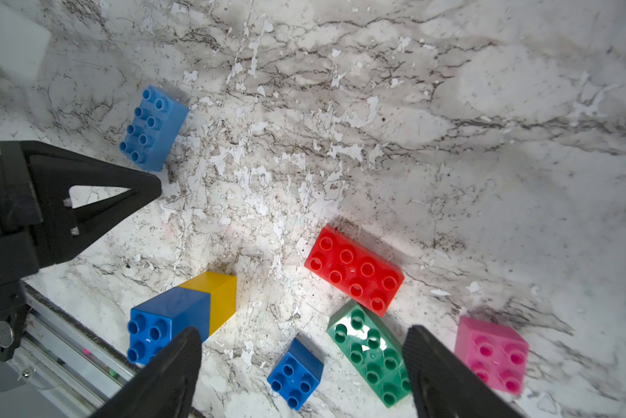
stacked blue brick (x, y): (168, 322)
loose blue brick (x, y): (295, 372)
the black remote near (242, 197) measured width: Not in this picture
